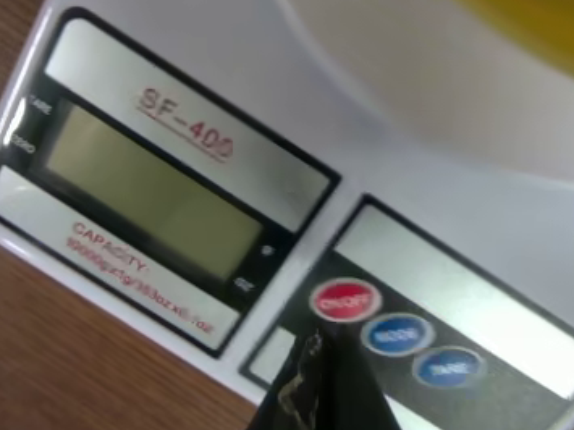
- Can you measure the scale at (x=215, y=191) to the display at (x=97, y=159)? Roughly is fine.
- approx 0.03 meters
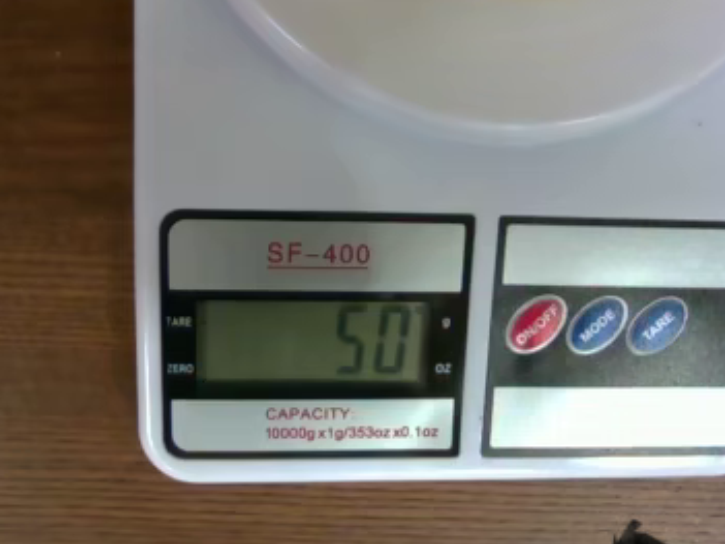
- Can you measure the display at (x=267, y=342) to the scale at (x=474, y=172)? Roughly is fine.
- approx 0.06 meters
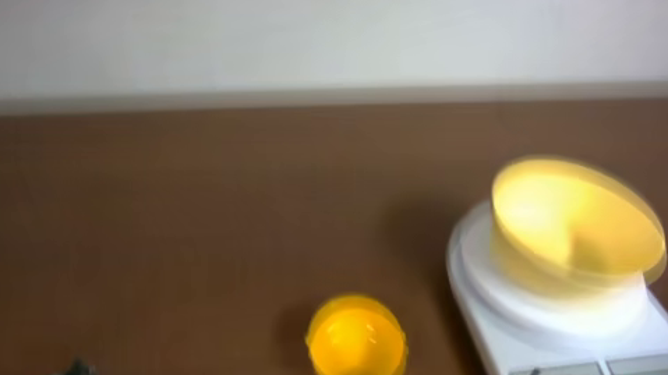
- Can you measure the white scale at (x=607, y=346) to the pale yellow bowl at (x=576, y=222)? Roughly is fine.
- approx 0.11 meters
